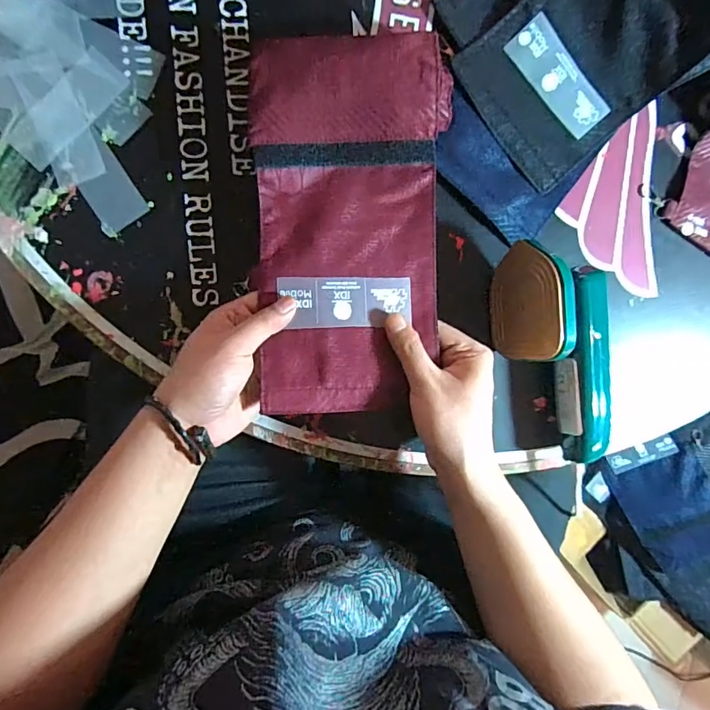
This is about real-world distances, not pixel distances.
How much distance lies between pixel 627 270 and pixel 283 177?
0.33 m

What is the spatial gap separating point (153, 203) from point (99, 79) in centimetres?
10.7

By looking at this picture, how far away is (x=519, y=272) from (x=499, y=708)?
297 millimetres

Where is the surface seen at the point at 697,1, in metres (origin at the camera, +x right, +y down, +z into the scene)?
(0.264, -0.272, 0.360)

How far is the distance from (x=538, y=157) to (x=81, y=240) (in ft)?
1.31

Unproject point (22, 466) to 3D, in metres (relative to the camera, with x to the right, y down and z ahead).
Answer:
(-0.512, 0.171, 0.718)

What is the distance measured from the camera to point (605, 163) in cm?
43.1

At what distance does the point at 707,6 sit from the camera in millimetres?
357

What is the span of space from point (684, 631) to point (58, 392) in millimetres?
1121

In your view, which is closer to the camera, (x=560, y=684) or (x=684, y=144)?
(x=560, y=684)

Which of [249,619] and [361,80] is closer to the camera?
[249,619]

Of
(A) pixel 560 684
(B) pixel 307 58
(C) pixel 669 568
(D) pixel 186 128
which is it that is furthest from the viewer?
(C) pixel 669 568

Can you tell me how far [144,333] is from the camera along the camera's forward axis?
394 millimetres

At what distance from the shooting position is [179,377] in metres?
0.32

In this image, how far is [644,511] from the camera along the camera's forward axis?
770 mm

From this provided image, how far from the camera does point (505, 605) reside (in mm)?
340

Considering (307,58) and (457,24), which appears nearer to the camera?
(307,58)

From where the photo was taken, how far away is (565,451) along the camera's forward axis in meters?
0.41

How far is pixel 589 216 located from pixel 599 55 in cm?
13.3

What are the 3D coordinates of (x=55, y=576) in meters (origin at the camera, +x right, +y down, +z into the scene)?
(-0.184, 0.136, 0.286)

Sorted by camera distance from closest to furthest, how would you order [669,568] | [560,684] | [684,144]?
1. [560,684]
2. [684,144]
3. [669,568]

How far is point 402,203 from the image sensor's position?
366mm

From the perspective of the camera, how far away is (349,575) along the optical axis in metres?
0.33
